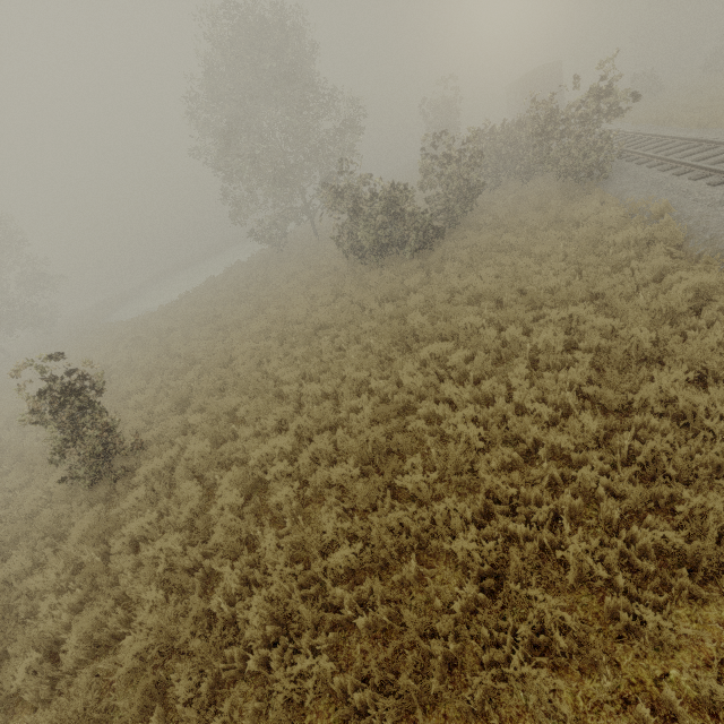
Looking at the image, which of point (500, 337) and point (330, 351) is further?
point (330, 351)

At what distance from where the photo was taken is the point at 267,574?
18.7 ft

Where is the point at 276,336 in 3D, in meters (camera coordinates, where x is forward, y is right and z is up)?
(13.07, -3.08, 0.92)

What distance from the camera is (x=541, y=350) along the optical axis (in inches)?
286

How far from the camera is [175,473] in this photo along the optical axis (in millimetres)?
8375

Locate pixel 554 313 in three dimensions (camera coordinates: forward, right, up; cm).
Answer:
(809, 431, 107)

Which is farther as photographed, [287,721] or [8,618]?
[8,618]

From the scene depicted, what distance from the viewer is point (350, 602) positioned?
4641mm

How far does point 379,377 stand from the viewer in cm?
900

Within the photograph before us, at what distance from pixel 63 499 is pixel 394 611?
30.3ft

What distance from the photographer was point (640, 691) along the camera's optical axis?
3311mm

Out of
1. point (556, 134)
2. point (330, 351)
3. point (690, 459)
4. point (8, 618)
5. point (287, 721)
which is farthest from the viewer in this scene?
point (556, 134)

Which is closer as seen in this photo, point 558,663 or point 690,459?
point 558,663

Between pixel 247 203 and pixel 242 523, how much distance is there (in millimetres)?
27259

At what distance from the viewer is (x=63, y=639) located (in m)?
5.87

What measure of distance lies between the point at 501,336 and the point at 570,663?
5.81 m

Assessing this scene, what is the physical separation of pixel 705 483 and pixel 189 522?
8287 millimetres

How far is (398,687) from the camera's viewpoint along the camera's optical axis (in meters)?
3.85

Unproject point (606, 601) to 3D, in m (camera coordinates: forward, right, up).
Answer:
(3.71, 2.51, -2.45)

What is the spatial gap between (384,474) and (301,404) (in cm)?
377

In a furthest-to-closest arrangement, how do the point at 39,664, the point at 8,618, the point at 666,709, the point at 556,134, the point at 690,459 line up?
the point at 556,134 > the point at 8,618 > the point at 39,664 > the point at 690,459 > the point at 666,709
